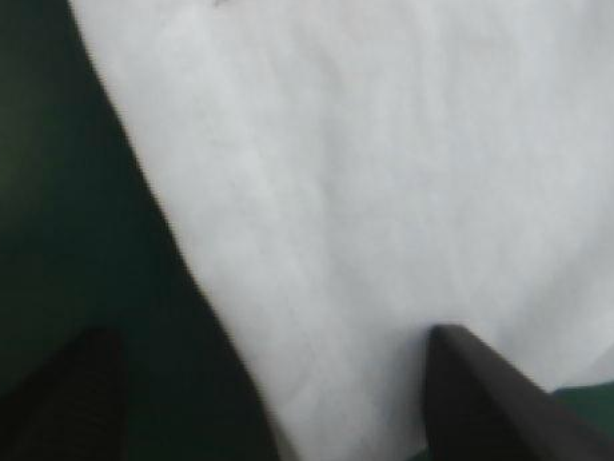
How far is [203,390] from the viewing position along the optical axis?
0.397 feet

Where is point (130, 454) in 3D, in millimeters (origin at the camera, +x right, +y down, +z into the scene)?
(-33, 42, 125)

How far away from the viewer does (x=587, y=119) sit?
0.372 feet

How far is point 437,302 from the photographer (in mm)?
122

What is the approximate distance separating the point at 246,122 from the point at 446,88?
0.03 m

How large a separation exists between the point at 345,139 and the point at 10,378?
0.07 meters

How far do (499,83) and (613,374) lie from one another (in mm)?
61

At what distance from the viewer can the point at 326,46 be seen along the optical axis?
10.3cm

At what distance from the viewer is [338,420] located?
124mm

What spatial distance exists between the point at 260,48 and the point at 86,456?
2.65 inches

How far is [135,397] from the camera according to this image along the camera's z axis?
0.12 meters

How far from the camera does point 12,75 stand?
9.7 centimetres

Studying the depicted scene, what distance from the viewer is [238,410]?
0.12 metres

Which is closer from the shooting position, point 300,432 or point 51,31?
point 51,31

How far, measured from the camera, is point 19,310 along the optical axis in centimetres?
11.0

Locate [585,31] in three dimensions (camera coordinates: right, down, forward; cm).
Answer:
(4.4, -3.2, 10.8)

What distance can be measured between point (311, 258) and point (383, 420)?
36 mm

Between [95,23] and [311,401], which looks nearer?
[95,23]

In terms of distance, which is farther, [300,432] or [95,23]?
[300,432]

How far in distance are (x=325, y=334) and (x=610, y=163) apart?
0.06 m

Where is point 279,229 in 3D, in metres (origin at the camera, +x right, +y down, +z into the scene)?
(-0.005, 0.000, 0.110)
